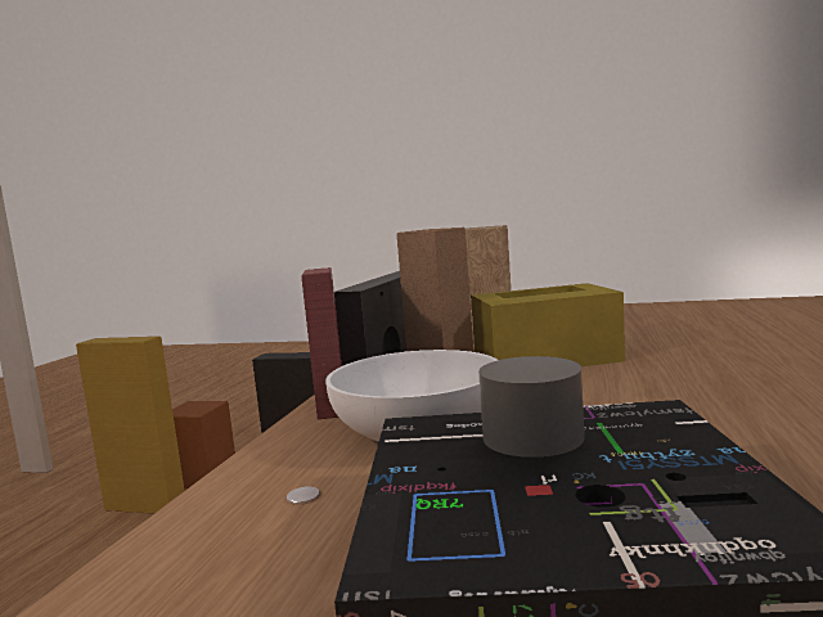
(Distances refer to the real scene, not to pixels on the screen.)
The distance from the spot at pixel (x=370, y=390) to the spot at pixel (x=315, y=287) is 3.6 inches.
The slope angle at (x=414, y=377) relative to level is 64°.
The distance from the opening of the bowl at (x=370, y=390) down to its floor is 1.5 inches.
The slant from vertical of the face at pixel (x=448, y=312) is 0°.
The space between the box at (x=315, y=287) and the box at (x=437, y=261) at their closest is 3.6 inches.
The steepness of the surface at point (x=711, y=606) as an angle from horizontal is 90°.
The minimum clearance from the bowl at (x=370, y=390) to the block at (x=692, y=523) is 0.5 inches.
